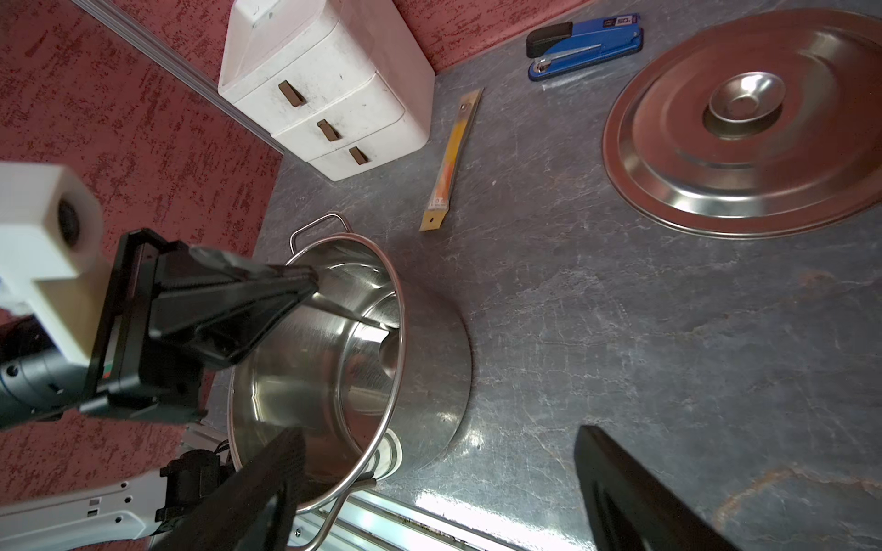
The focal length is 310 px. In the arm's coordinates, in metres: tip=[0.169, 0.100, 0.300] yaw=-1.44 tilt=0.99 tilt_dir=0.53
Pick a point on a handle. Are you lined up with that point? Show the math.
Handle: at (329, 521)
Going straight down, the gripper lands at: (577, 427)
Offset right in the image ≈ -0.173 m
Offset up in the image ≈ -0.065 m
Image right, in the arm's axes = (cos(yaw), sin(yaw)) = (cos(-1.44), sin(-1.44)) = (0.130, -0.991)
Image up, in the arm's axes = (-sin(yaw), cos(yaw)) = (0.991, 0.130)
Move = offset right × image right + offset up × image up = -0.173 × (0.130, -0.991) + (-0.065) × (0.991, 0.130) = (-0.087, 0.163) m
New position = tip + move = (0.169, 0.100) + (-0.087, 0.163) = (0.082, 0.263) m
Distance to move = √((-0.087)² + 0.163²) = 0.185 m
Lined up (within 0.02 m)? 0.185 ≥ 0.02, so no
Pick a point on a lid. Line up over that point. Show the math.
Lid: at (742, 134)
Going straight down, the gripper lands at: (577, 427)
Offset right in the image ≈ 0.203 m
Offset up in the image ≈ 0.259 m
Image right, in the arm's axes = (cos(yaw), sin(yaw)) = (cos(-1.44), sin(-1.44)) = (0.130, -0.991)
Image up, in the arm's axes = (-sin(yaw), cos(yaw)) = (0.991, 0.130)
Move = offset right × image right + offset up × image up = 0.203 × (0.130, -0.991) + 0.259 × (0.991, 0.130) = (0.283, -0.168) m
New position = tip + move = (0.169, 0.100) + (0.283, -0.168) = (0.452, -0.068) m
Distance to move = √(0.283² + (-0.168)²) = 0.329 m
Already lined up (within 0.02 m)? 0.329 ≥ 0.02, so no
